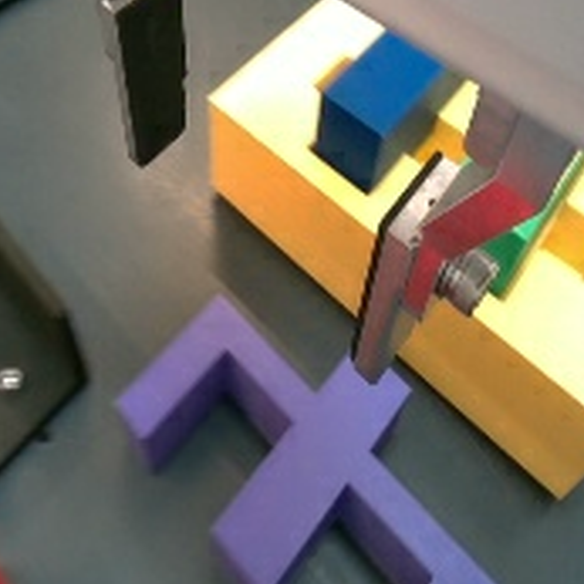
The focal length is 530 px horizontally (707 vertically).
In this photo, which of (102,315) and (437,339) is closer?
(437,339)

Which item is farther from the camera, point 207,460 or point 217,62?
point 217,62

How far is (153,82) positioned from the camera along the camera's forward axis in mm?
177

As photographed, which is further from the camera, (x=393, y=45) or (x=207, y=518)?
(x=393, y=45)

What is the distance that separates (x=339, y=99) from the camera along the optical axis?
26.2 centimetres

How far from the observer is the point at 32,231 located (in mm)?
312

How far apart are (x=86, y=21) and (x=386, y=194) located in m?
0.288

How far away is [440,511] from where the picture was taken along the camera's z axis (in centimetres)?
25.5

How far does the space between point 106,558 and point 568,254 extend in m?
0.261

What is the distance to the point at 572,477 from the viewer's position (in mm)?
247

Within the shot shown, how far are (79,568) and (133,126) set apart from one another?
14.9 centimetres

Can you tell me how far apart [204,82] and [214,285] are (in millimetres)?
146

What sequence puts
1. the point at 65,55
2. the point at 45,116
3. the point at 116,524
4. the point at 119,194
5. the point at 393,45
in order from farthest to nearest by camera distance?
the point at 65,55 → the point at 45,116 → the point at 119,194 → the point at 393,45 → the point at 116,524

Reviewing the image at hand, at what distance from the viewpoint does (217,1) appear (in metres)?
0.445

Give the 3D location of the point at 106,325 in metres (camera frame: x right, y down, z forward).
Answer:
(-0.104, 0.014, 0.285)

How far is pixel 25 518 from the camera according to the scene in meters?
0.230

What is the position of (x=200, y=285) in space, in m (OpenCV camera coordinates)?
(-0.053, -0.003, 0.304)

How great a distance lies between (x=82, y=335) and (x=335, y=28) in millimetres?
209

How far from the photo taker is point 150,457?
0.774 ft

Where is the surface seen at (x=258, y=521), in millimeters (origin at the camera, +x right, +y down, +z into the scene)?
(-14, 71, 212)

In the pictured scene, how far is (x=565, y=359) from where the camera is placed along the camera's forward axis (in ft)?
0.771

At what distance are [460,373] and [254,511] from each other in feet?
0.377

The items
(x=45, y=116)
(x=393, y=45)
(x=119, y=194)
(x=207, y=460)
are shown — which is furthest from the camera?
(x=45, y=116)
